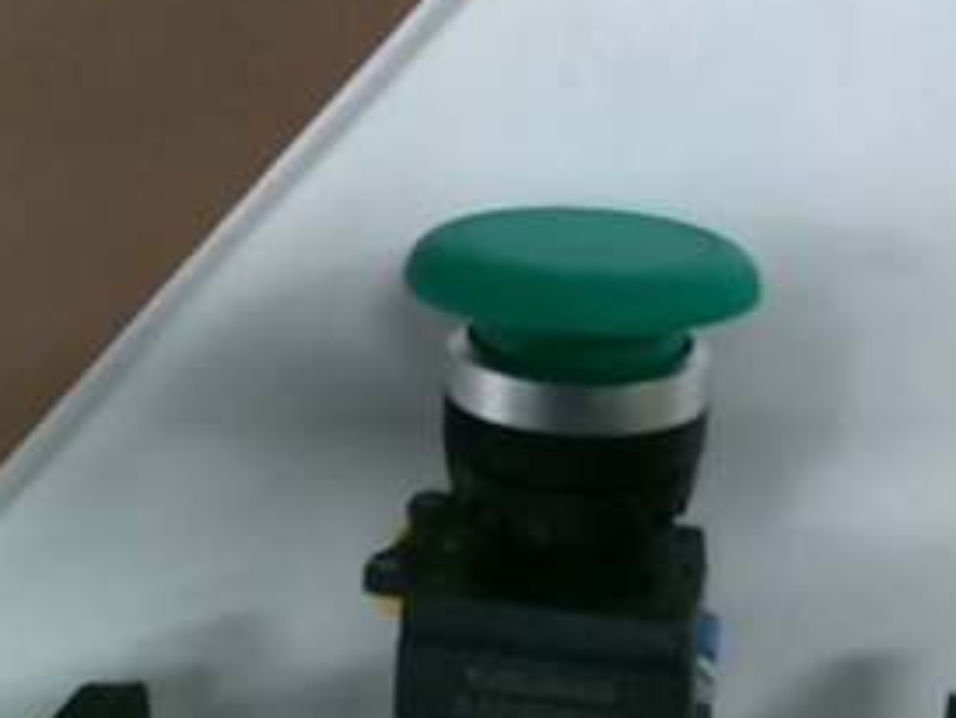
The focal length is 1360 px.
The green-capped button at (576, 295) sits 159 millimetres from the camera.
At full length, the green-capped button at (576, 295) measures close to 41 millimetres.
